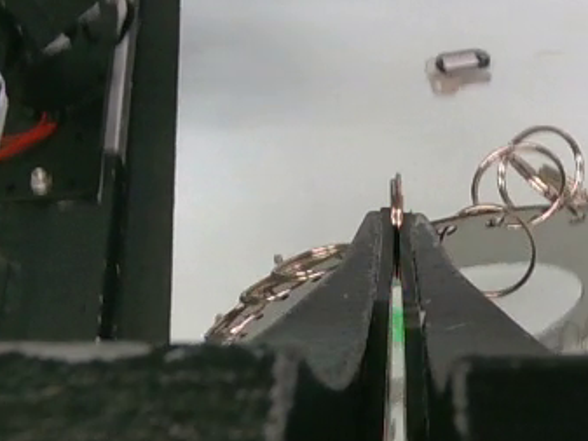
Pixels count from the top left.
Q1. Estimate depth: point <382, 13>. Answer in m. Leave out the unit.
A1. 0.589

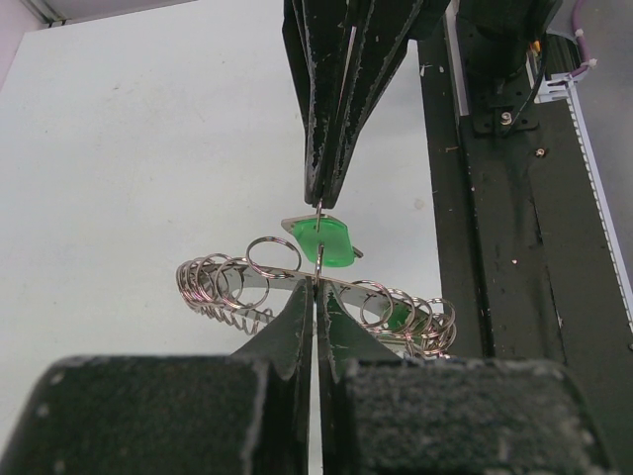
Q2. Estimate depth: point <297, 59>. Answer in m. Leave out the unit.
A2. 0.127

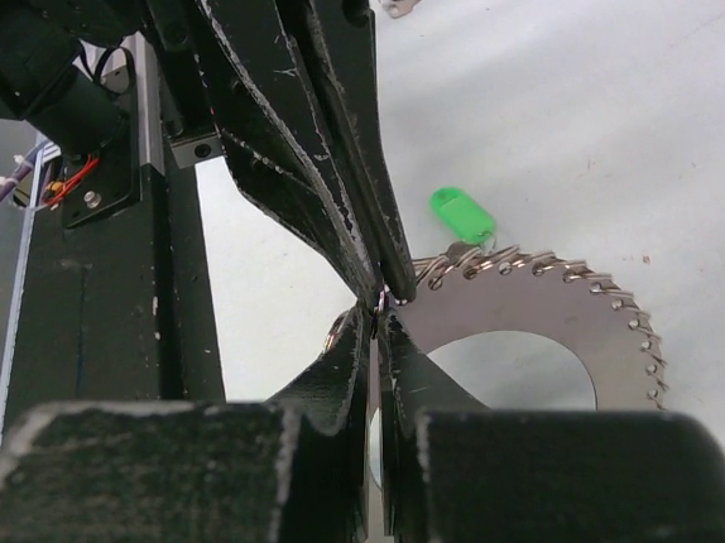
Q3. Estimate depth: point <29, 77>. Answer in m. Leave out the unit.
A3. 0.366

